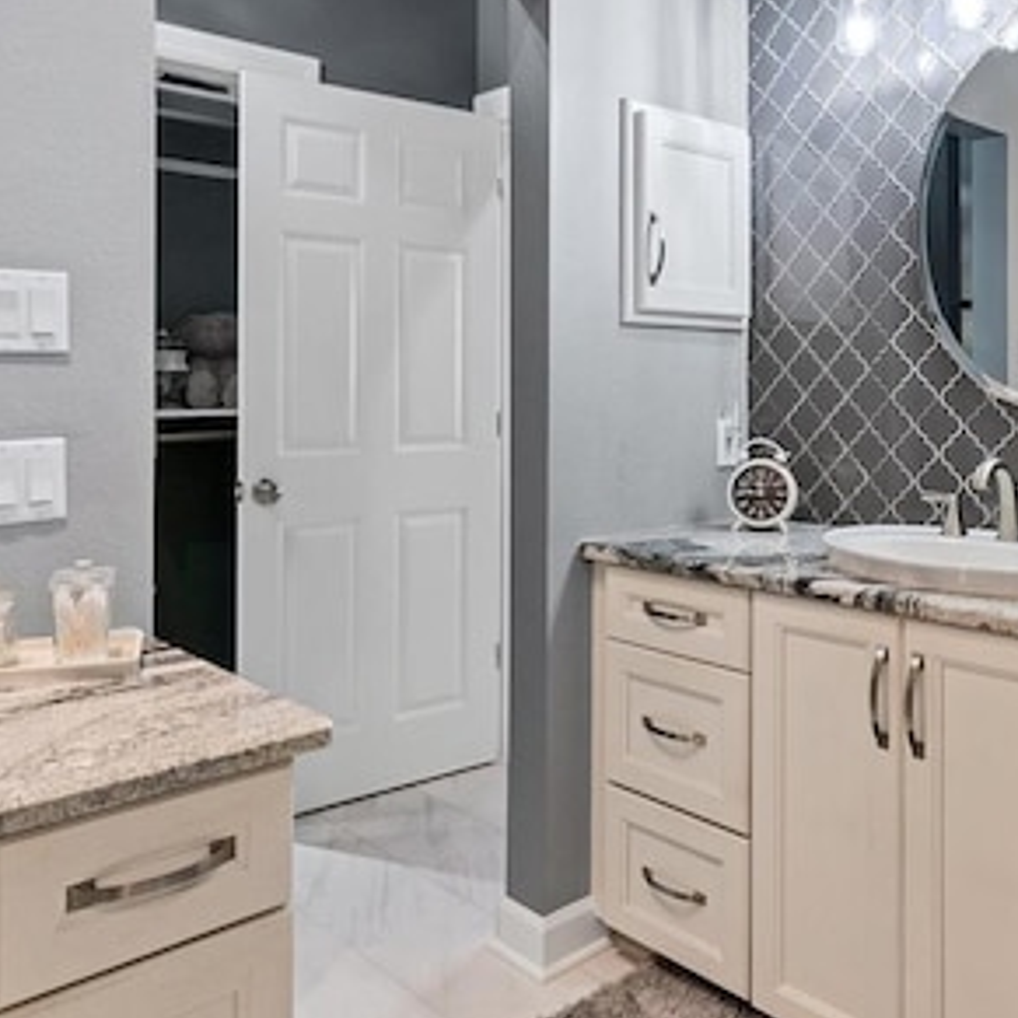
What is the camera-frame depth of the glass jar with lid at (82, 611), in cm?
148.2
